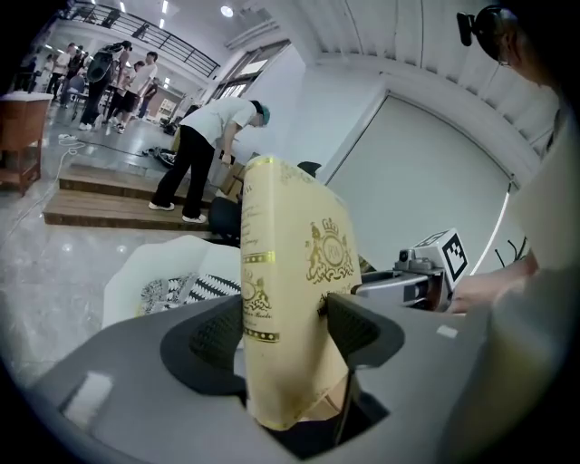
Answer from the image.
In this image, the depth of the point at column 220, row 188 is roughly 184.7 cm.
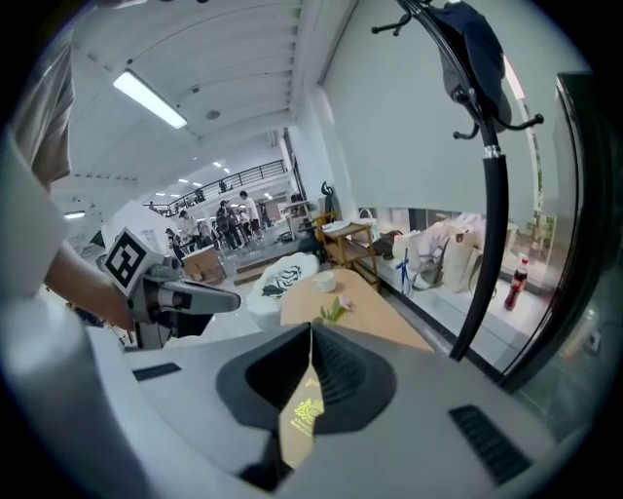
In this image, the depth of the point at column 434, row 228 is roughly 72.0 cm.
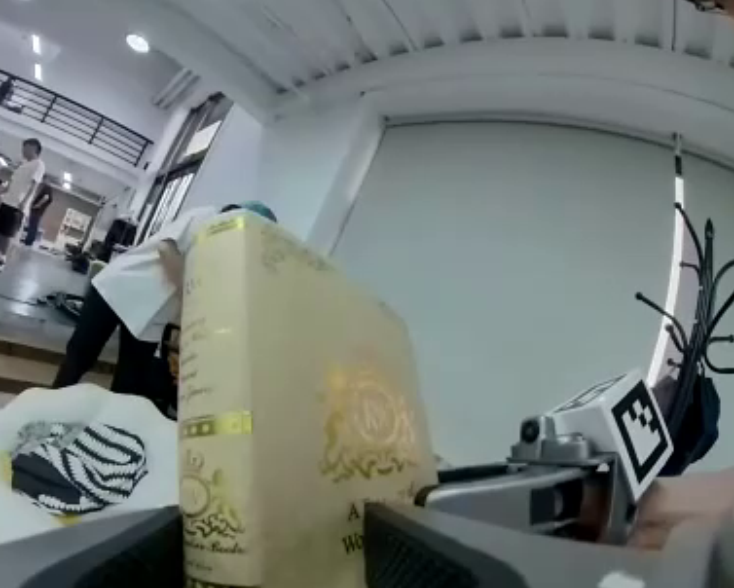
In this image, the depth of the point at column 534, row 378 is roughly 116.3 cm.
